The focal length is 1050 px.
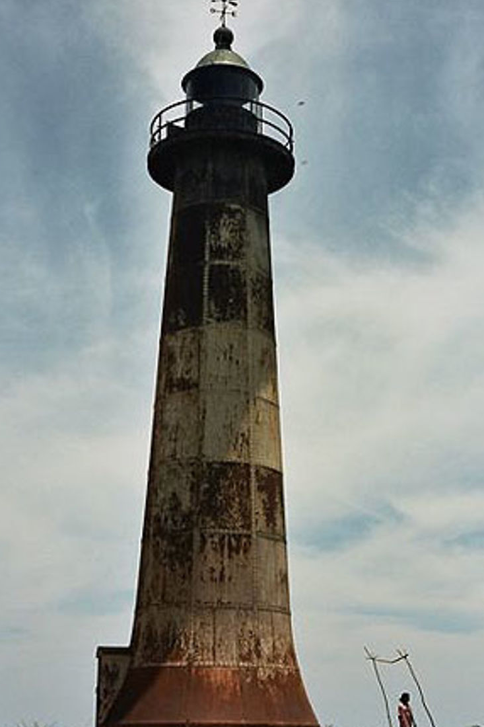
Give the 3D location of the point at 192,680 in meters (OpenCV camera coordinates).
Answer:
(-0.97, 6.22, 20.70)

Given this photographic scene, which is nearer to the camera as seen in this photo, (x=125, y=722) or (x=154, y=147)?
(x=125, y=722)

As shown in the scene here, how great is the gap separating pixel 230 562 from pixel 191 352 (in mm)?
4667

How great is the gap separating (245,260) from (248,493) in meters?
5.34

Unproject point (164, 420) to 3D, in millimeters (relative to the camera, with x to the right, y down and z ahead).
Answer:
(-1709, 1238, 23167)

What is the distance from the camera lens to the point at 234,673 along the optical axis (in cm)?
2089

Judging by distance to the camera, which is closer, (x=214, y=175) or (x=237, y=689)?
(x=237, y=689)

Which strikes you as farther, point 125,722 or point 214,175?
point 214,175

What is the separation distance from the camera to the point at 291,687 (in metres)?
21.7

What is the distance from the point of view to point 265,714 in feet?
67.4

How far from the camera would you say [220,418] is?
2257 cm

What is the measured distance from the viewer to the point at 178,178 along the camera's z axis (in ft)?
82.0

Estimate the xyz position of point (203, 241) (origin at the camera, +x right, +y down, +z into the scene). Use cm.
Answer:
(-88, -276, 2390)

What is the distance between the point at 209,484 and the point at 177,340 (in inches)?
137

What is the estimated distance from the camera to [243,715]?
20308 millimetres

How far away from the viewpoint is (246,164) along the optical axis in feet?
81.0

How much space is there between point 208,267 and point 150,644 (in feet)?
27.0

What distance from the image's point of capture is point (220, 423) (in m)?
22.5

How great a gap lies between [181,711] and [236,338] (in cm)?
790

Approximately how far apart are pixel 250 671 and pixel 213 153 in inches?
457

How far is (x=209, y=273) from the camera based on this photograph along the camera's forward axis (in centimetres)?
2363
